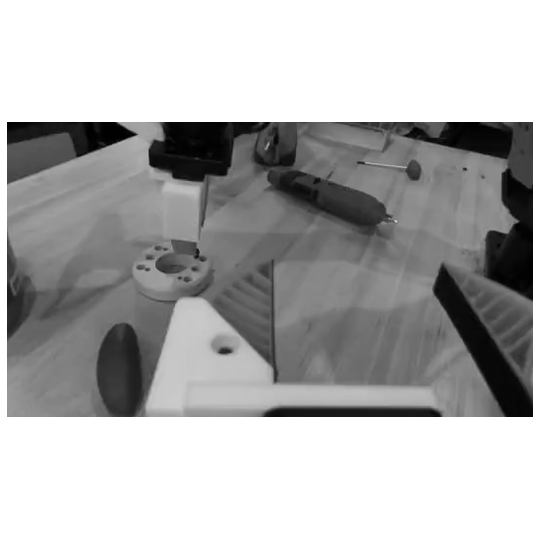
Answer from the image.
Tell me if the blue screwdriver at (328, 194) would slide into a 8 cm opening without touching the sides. Yep.
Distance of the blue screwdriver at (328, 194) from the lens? 54.6 cm.
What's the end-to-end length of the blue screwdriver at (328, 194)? 22.0 cm.
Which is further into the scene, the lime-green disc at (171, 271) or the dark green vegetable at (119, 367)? The lime-green disc.
